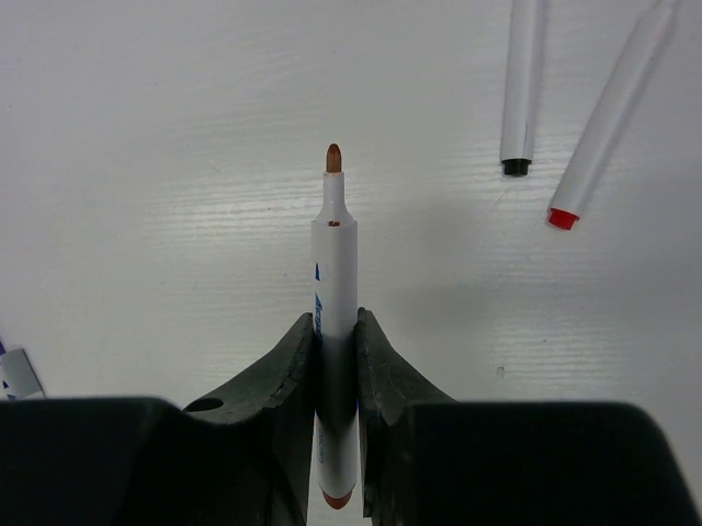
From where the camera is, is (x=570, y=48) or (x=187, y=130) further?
(x=187, y=130)

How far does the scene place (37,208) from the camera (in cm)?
25.1

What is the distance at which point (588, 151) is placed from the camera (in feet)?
0.610

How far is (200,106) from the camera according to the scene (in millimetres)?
223

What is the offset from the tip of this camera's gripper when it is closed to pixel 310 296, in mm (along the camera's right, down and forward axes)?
(-16, -4, 74)

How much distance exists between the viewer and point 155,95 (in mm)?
228

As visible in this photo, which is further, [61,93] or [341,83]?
[61,93]

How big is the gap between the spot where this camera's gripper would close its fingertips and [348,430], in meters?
0.037

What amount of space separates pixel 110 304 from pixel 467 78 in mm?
226

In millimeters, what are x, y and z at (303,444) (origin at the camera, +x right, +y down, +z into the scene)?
(-11, 39, 94)

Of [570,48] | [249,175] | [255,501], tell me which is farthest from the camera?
[249,175]

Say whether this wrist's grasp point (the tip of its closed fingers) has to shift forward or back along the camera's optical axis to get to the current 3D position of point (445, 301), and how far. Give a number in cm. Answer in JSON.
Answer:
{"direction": "forward", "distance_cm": 6.0}

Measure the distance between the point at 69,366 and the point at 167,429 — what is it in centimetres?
27.6

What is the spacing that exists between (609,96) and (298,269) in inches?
6.31

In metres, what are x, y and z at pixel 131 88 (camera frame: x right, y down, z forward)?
(-0.119, -0.096, 0.230)

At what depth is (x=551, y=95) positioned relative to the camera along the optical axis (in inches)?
7.38

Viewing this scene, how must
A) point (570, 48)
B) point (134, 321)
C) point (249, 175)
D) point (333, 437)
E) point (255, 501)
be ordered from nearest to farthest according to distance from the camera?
point (255, 501) → point (333, 437) → point (570, 48) → point (249, 175) → point (134, 321)

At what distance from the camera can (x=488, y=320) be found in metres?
0.206

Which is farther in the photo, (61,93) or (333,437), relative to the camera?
(61,93)

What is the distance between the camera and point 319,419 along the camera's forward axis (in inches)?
5.03

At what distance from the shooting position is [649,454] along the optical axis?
0.032 metres

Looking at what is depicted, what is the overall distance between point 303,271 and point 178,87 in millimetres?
117

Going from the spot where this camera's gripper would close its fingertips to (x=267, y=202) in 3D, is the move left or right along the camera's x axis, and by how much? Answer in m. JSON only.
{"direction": "left", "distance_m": 0.039}

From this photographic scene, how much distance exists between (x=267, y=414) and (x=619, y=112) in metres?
0.193

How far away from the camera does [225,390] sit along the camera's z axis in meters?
0.083

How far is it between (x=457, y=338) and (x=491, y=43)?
13.6 centimetres

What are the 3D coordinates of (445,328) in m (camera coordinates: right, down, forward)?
(0.045, 0.030, 0.211)
